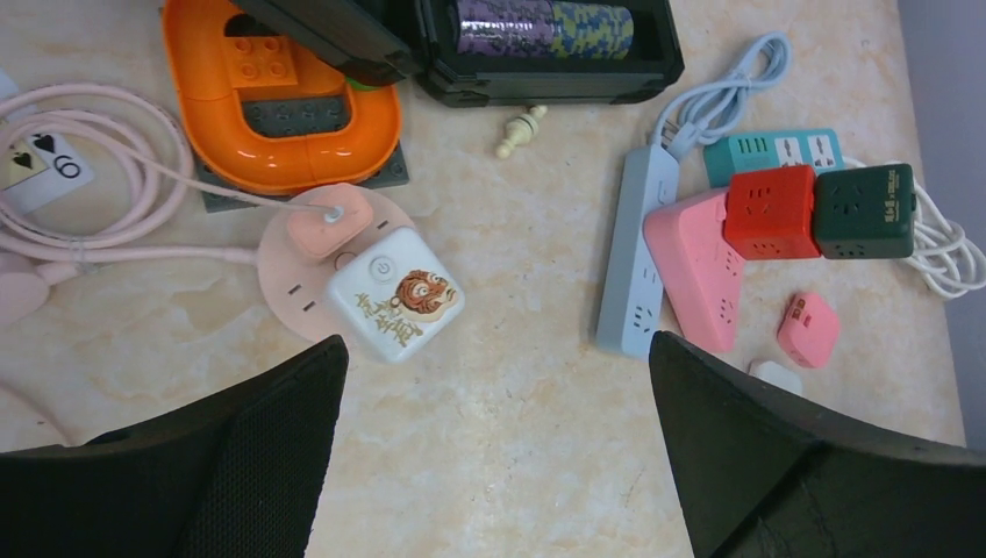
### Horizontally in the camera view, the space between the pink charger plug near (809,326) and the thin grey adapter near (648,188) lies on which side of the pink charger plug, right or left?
left

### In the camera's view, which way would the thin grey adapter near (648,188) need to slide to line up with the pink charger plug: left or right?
right

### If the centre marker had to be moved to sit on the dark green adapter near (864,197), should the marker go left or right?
right

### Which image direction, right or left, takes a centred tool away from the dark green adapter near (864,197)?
left

